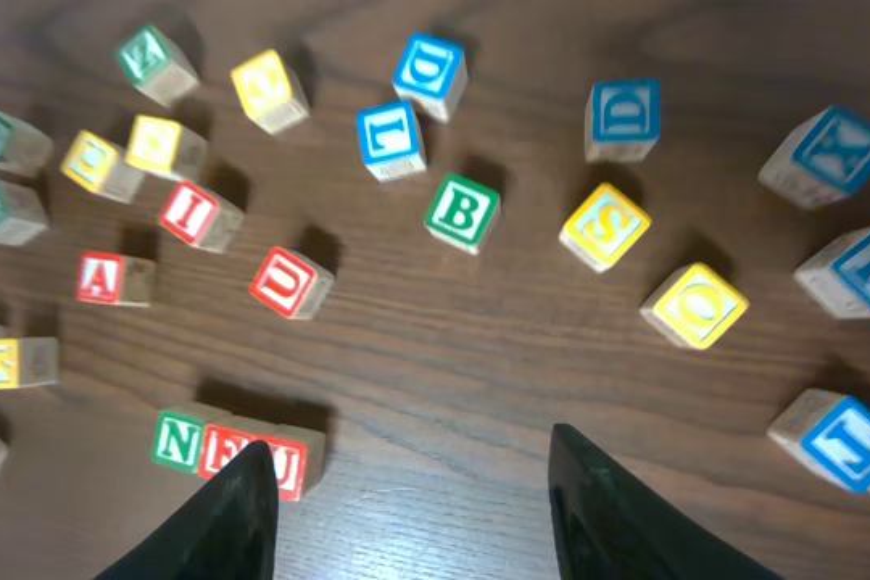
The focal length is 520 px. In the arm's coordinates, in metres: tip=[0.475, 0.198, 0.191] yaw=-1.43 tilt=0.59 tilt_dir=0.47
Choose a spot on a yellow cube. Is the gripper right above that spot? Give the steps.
Yellow cube: pixel (608, 223)
Spot straight below the gripper: (475, 396)
Gap right in the picture ≈ 0.066 m
Gap up in the picture ≈ 0.086 m
Picture right, in the arm's axes = (cos(yaw), sin(yaw)) = (cos(-1.43), sin(-1.43)) = (0.140, -0.990)
Picture up, in the arm's axes = (-sin(yaw), cos(yaw)) = (0.990, 0.140)
Move = gap right × picture right + gap up × picture up = 0.066 × (0.140, -0.990) + 0.086 × (0.990, 0.140) = (0.094, -0.053) m
Target = tip + move = (0.475, 0.198) + (0.094, -0.053) = (0.569, 0.145) m
Length of the move = √(0.094² + (-0.053)²) = 0.108 m
Lined up (within 0.02 m)? 0.108 ≥ 0.02, so no
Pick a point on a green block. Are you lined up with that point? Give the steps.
Green block: pixel (464, 207)
Spot straight below the gripper: (475, 396)
Gap right in the picture ≈ -0.002 m
Gap up in the picture ≈ 0.096 m
Picture right, in the arm's axes = (cos(yaw), sin(yaw)) = (cos(-1.43), sin(-1.43)) = (0.140, -0.990)
Picture up, in the arm's axes = (-sin(yaw), cos(yaw)) = (0.990, 0.140)
Move = gap right × picture right + gap up × picture up = -0.002 × (0.140, -0.990) + 0.096 × (0.990, 0.140) = (0.095, 0.015) m
Target = tip + move = (0.475, 0.198) + (0.095, 0.015) = (0.570, 0.213) m
Length of the move = √(0.095² + 0.015²) = 0.096 m
Lined up (within 0.02 m)? 0.096 ≥ 0.02, so no
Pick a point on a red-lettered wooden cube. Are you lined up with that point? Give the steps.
Red-lettered wooden cube: pixel (290, 287)
Spot straight below the gripper: (475, 396)
Gap right in the picture ≈ -0.095 m
Gap up in the picture ≈ 0.057 m
Picture right, in the arm's axes = (cos(yaw), sin(yaw)) = (cos(-1.43), sin(-1.43)) = (0.140, -0.990)
Picture up, in the arm's axes = (-sin(yaw), cos(yaw)) = (0.990, 0.140)
Move = gap right × picture right + gap up × picture up = -0.095 × (0.140, -0.990) + 0.057 × (0.990, 0.140) = (0.043, 0.102) m
Target = tip + move = (0.475, 0.198) + (0.043, 0.102) = (0.518, 0.300) m
Length of the move = √(0.043² + 0.102²) = 0.111 m
Lined up (within 0.02 m)? 0.111 ≥ 0.02, so no
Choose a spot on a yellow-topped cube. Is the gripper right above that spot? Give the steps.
Yellow-topped cube: pixel (265, 79)
Spot straight below the gripper: (475, 396)
Gap right in the picture ≈ -0.114 m
Gap up in the picture ≈ 0.175 m
Picture right, in the arm's axes = (cos(yaw), sin(yaw)) = (cos(-1.43), sin(-1.43)) = (0.140, -0.990)
Picture up, in the arm's axes = (-sin(yaw), cos(yaw)) = (0.990, 0.140)
Move = gap right × picture right + gap up × picture up = -0.114 × (0.140, -0.990) + 0.175 × (0.990, 0.140) = (0.157, 0.137) m
Target = tip + move = (0.475, 0.198) + (0.157, 0.137) = (0.632, 0.335) m
Length of the move = √(0.157² + 0.137²) = 0.208 m
Lined up (within 0.02 m)? 0.208 ≥ 0.02, so no
